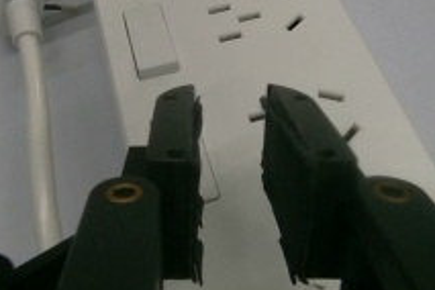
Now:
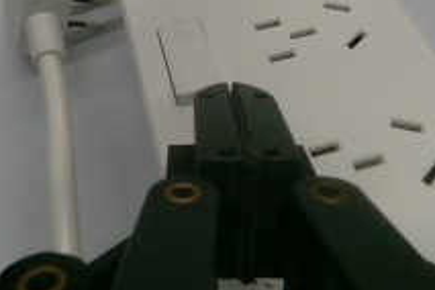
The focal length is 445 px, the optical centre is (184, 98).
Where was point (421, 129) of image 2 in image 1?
[343, 99]
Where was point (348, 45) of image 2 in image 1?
[287, 28]
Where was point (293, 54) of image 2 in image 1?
[239, 35]
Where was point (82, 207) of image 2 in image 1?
[58, 168]
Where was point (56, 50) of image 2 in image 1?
[33, 30]
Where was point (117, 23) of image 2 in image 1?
[88, 6]
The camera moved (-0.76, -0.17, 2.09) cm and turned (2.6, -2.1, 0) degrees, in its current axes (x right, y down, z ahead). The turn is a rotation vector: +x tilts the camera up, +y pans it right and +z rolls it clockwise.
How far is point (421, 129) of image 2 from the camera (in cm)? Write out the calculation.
Match in image 1: (343, 99)
Lens distortion: small
Corrected for the turn = (343, 99) rotated by (-2.6, 2.1, 0) degrees = (362, 119)
Disparity in x = 362 - 421 = -59 px
Pixels from centre = 362 - 184 = 178 px
Depth = (focal length * move right - pixels from centre * move ahead) / disparity = (445 * (-0.76) - 178 * 2.09) / (-59) = (-338.2 - 372.02) / (-59) = -710.22 / (-59) = 12.0 cm
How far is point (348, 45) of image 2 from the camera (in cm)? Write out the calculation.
Match in image 1: (287, 28)
Lens distortion: small
Corrected for the turn = (287, 28) rotated by (-2.6, 2.1, 0) degrees = (304, 48)
Disparity in x = 304 - 348 = -44 px
Pixels from centre = 304 - 184 = 120 px
Depth = (focal length * move right - pixels from centre * move ahead) / disparity = (445 * (-0.76) - 120 * 2.09) / (-44) = (-338.2 - 250.8) / (-44) = -589 / (-44) = 13.4 cm
